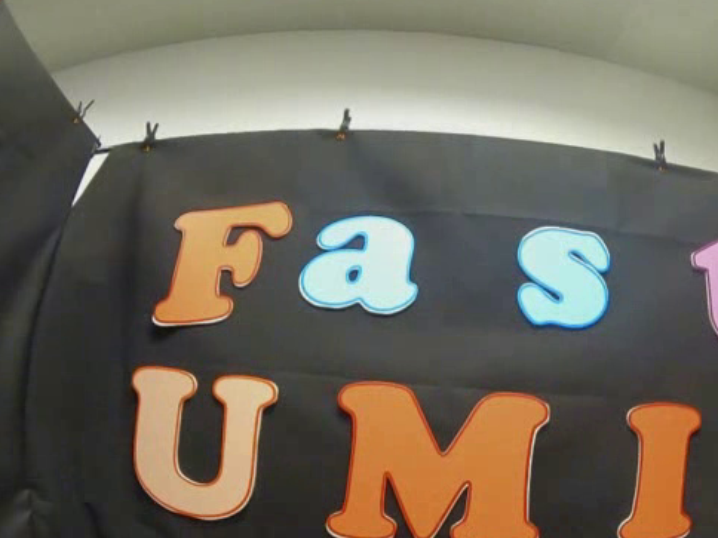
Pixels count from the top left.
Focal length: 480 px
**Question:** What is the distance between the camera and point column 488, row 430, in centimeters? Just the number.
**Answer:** 69.5

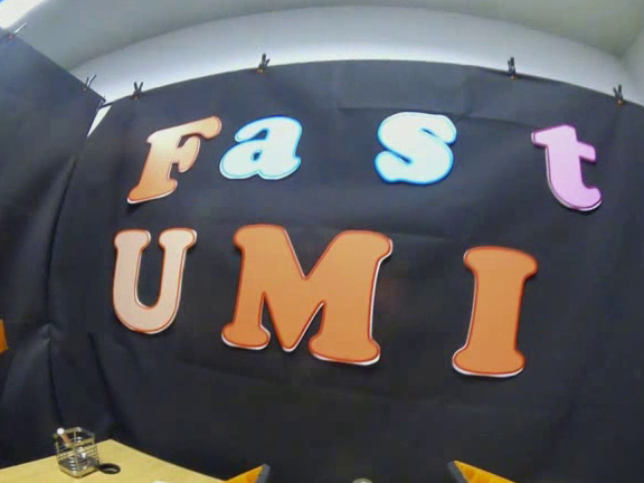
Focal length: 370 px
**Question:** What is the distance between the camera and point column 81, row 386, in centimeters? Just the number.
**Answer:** 72.1

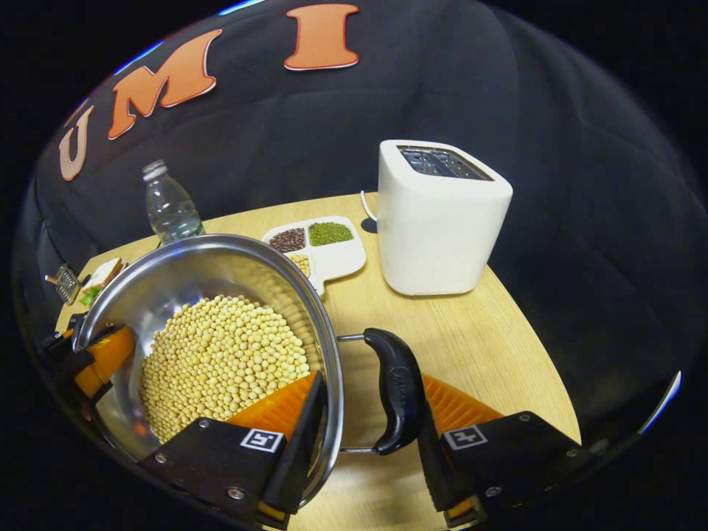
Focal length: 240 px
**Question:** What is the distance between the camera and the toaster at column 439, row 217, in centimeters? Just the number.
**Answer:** 20.0

